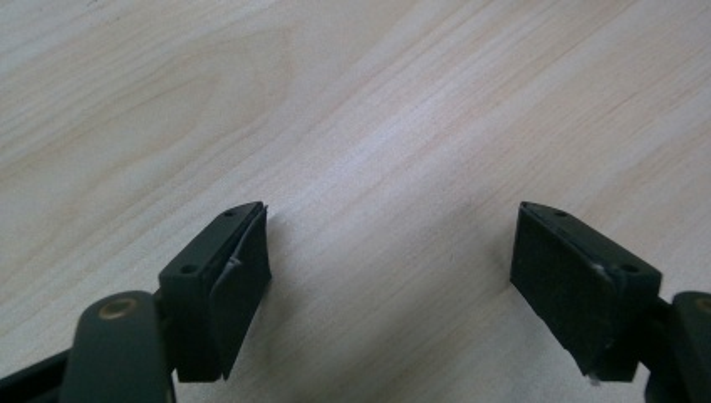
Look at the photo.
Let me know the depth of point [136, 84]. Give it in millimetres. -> 117 mm.
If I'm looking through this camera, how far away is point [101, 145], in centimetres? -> 11.1 cm.
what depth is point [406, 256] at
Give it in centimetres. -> 10.7 cm.
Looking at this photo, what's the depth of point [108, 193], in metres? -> 0.108 m.
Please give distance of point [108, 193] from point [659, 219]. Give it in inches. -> 6.7 in.
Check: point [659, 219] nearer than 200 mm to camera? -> Yes.
